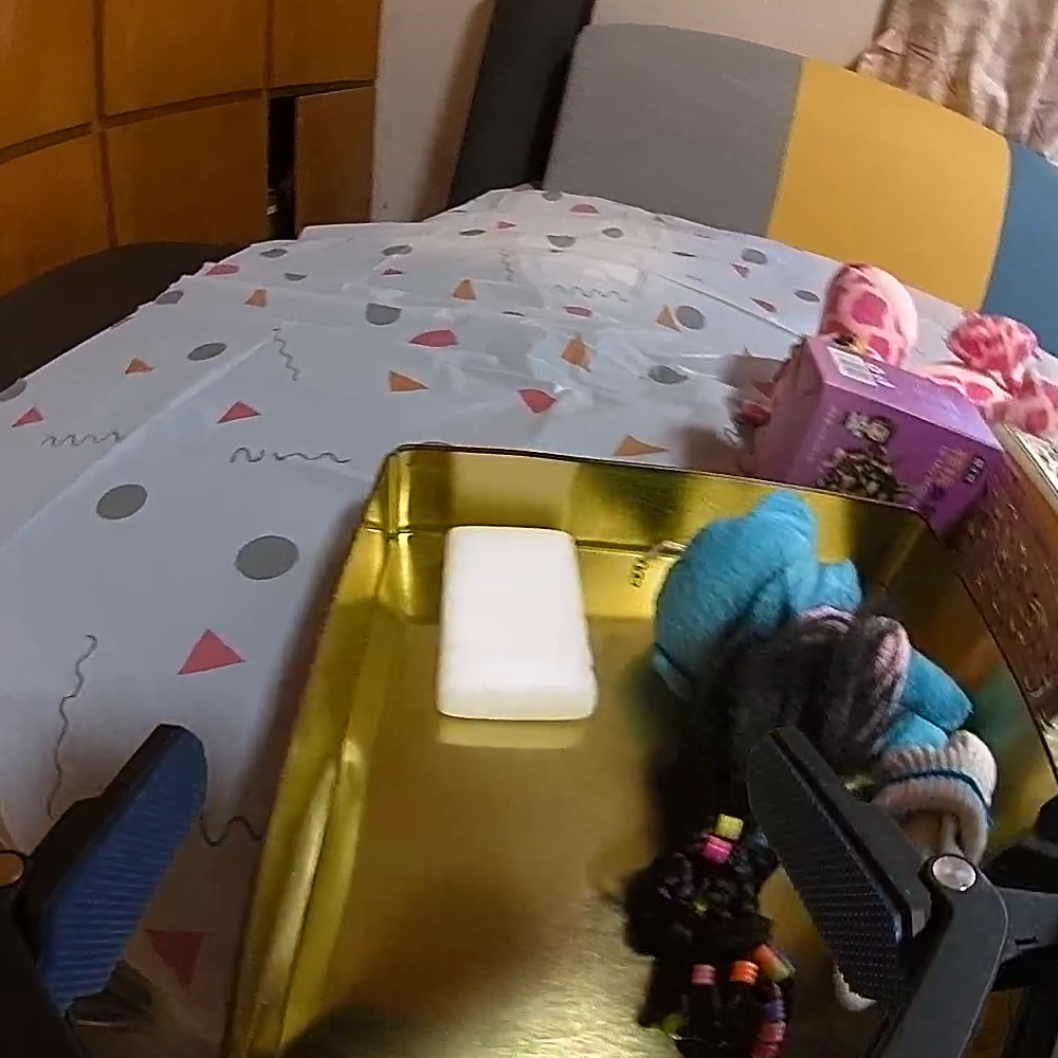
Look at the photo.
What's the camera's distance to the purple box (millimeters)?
The camera sees the purple box at a depth of 275 millimetres.
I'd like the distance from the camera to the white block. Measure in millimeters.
By my estimate, the white block is 250 millimetres from the camera.
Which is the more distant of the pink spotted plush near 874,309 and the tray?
Between the pink spotted plush near 874,309 and the tray, the one lying at greater depth is the pink spotted plush.
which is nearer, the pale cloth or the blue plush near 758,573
Weighing the pale cloth against the blue plush near 758,573 for camera distance, the nearer is the blue plush.
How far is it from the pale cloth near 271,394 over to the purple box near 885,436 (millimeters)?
The direct distance between the pale cloth and the purple box works out to 375 millimetres.
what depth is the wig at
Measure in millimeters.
The distance from the camera to the wig comes out to 163 millimetres.
